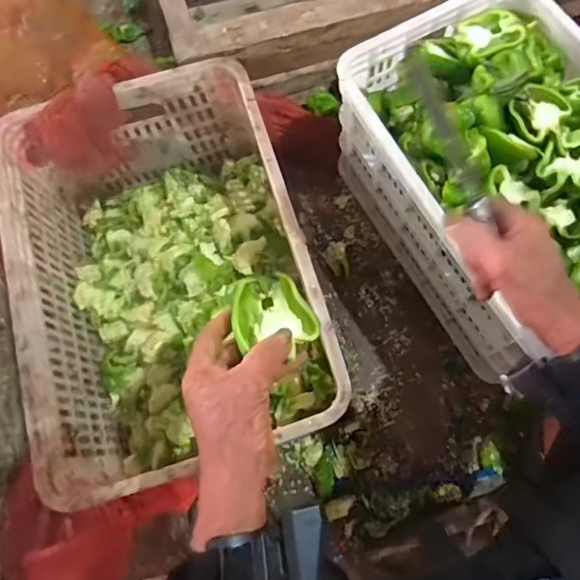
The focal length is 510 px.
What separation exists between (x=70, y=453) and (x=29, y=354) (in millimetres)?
127

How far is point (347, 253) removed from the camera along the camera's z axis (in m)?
0.90

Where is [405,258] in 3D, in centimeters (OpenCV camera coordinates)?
(21.5, -5.9, 88.9)

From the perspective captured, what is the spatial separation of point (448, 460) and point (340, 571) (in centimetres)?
23.3

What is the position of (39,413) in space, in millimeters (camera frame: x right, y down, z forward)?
(-271, 135, 608)

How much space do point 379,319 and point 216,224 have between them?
1.052 feet

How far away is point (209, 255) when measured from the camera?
2.631 ft

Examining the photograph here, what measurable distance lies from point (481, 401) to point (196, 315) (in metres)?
0.47

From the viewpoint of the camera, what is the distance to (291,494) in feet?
2.63

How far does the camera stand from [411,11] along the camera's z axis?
0.89 metres

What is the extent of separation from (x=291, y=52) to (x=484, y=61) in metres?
0.42

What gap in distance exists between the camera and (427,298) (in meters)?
0.87

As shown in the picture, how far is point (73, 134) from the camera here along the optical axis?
2.430 feet

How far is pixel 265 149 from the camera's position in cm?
66.4

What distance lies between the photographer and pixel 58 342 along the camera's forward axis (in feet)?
2.26

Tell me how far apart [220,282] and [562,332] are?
1.655 ft

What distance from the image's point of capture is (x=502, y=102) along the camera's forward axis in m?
0.65

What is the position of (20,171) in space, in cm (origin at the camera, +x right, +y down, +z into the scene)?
(-35.6, -16.4, 73.0)
